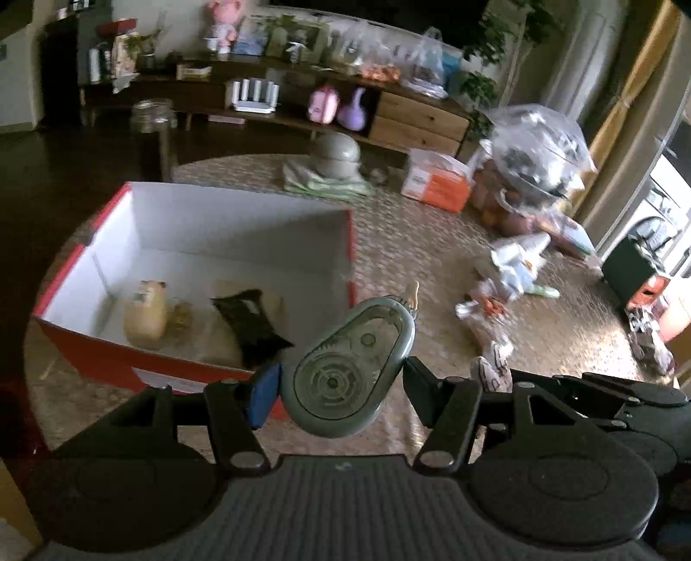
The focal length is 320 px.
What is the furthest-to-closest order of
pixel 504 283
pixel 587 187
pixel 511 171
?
1. pixel 587 187
2. pixel 511 171
3. pixel 504 283

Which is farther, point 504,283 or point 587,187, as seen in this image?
point 587,187

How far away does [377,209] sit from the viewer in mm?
577

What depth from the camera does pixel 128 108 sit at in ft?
4.999

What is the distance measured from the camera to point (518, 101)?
4.848 ft

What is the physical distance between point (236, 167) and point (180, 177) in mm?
112

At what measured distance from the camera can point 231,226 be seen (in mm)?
374

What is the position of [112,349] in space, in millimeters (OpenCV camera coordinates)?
(-172, 46, 194)

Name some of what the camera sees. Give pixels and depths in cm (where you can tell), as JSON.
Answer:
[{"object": "grey-green correction tape dispenser", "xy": [350, 367], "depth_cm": 13.9}, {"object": "beige bottle", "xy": [145, 315], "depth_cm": 27.8}, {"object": "red box", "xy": [288, 244], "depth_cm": 39.5}, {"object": "glass jar", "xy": [153, 129]}, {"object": "black pouch", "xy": [250, 322], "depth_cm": 29.5}]

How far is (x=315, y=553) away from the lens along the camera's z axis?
3.8cm

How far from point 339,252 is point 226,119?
6.158ft

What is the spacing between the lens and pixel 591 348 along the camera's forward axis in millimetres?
467

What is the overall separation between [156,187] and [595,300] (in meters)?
0.856

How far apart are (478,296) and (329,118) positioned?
5.032ft

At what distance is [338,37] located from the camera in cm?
138.3

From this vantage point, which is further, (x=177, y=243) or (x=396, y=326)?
(x=177, y=243)

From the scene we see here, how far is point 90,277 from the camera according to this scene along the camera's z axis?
264mm

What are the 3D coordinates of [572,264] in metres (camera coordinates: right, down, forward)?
(0.565, -0.058, 0.652)
